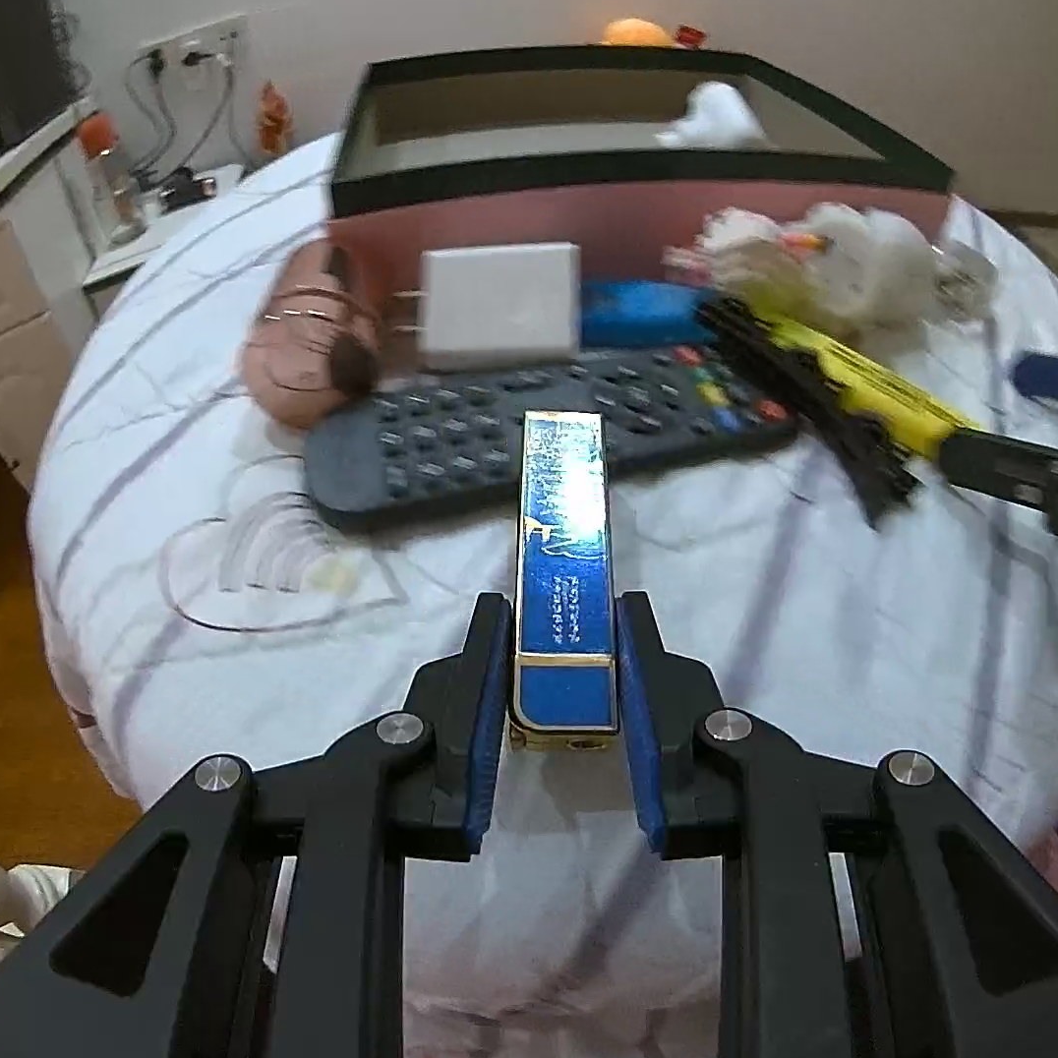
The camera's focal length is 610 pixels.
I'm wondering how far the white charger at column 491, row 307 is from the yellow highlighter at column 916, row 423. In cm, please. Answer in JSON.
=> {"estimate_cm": 14.3}
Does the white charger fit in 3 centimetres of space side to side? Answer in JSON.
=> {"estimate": false}
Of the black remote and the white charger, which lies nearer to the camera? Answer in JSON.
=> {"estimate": "black remote"}
